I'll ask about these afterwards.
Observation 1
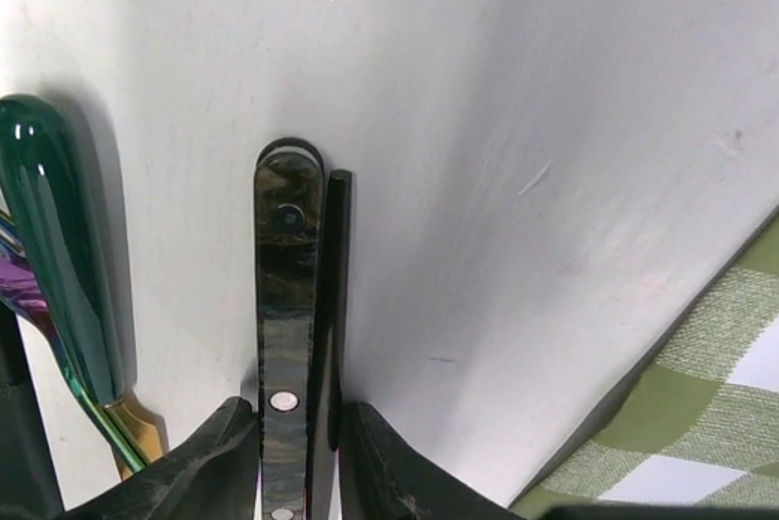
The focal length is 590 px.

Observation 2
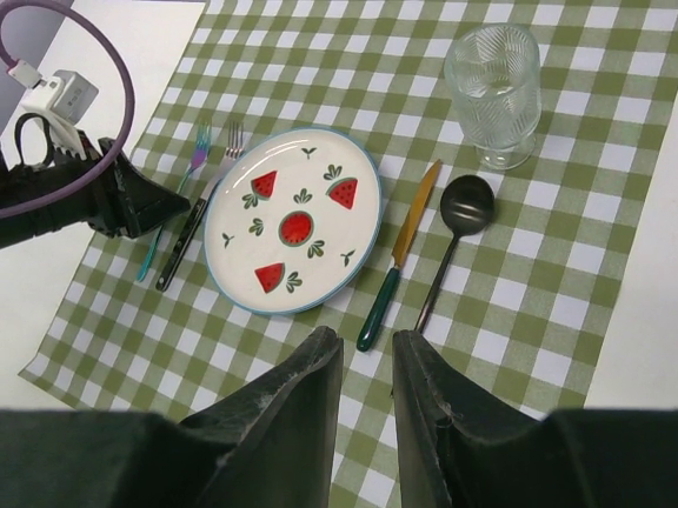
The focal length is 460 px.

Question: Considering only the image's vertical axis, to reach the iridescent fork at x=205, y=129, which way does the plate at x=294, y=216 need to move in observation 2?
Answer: up

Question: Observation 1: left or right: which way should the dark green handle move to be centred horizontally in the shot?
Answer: right

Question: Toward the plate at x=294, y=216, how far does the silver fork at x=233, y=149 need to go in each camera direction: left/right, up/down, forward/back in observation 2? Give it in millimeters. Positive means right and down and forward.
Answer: [85, 89, -66]

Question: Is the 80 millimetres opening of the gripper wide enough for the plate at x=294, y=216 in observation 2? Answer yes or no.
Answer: No.

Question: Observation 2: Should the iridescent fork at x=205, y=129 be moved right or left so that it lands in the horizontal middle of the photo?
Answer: right

